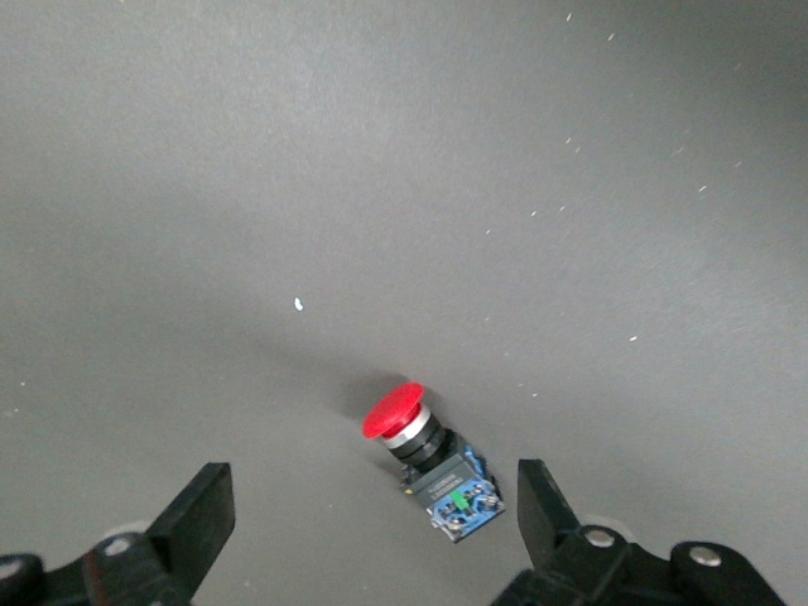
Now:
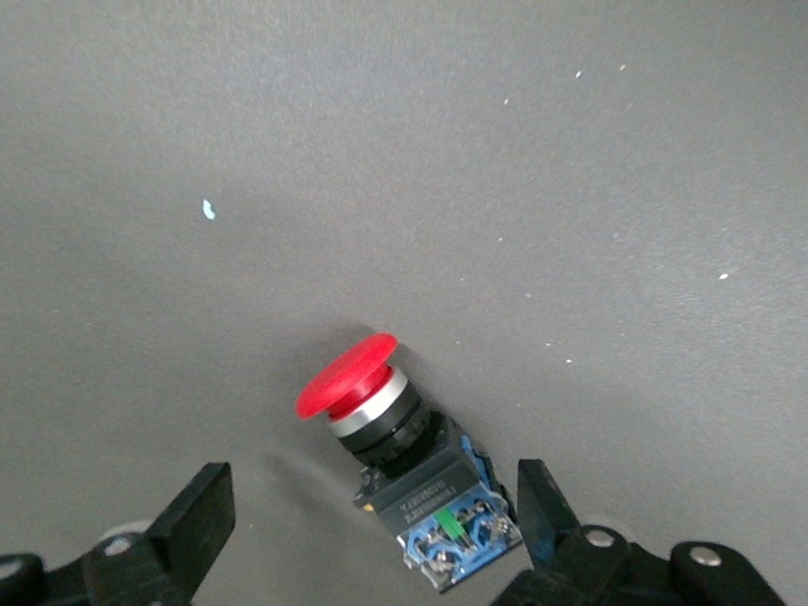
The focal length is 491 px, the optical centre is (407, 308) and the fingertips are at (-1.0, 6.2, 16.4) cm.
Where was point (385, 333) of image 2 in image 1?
[416, 382]
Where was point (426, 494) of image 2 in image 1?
[444, 482]
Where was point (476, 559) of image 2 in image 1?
[476, 522]
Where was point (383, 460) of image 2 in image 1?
[417, 462]
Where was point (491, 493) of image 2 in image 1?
[484, 480]
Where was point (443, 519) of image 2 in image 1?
[455, 497]
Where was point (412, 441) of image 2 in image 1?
[434, 450]
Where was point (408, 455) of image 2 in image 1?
[432, 458]
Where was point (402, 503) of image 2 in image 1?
[429, 488]
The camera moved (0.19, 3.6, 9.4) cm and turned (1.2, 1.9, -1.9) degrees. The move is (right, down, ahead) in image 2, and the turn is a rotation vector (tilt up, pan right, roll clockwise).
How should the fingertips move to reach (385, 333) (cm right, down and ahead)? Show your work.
Match in image 1: (416, 382)
Lens distortion: small
With the camera's turn undone = (416, 382) rotated by (-1.2, -1.9, 1.9) degrees = (397, 393)
Shift in y = 393 − 333 = 60 px
Pixels from centre = 393 − 308 = 85 px
Depth = (focal length × move down − pixels from centre × move ahead) / shift = (491 × 3.6 − 85 × 9.4) / 60 = (1767.6 − 799) / 60 = 968.6 / 60 = 16.1 cm
Right of the camera = (x − centre x) × depth / focal length = (385 − 407) × 16.1 / 491 = -0.7 cm
Down from the camera = (y − centre y) × depth / focal length = (333 − 308) × 16.1 / 491 = 0.8 cm
Offset = (right, down, depth) − fingertips = (-0.7, 0.8, 16.1) − (-1.0, 6.2, 16.4) = (0.3, -5.4, -0.3) cm
Would closing now pinch that exact spot? no
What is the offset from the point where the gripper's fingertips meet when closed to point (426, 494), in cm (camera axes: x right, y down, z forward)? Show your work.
Match in image 1: (444, 482)
Lens distortion: small
With the camera's turn undone = (444, 482) rotated by (-1.2, -1.9, 1.9) degrees = (422, 494)
Shift in x = 422 − 426 = -4 px, too small to triangulate
Depth by eye ≈ 14.9 cm
Right of the camera = (x − centre x) × depth / focal length = (426 − 407) × 14.9 / 491 = 0.6 cm
Down from the camera = (y − centre y) × depth / focal length = (494 − 308) × 14.9 / 491 = 5.6 cm
Offset = (right, down, depth) − fingertips = (0.6, 5.6, 14.9) − (-1.0, 6.2, 16.4) = (1.6, -0.6, -1.5) cm
Would closing now pinch that exact spot? yes
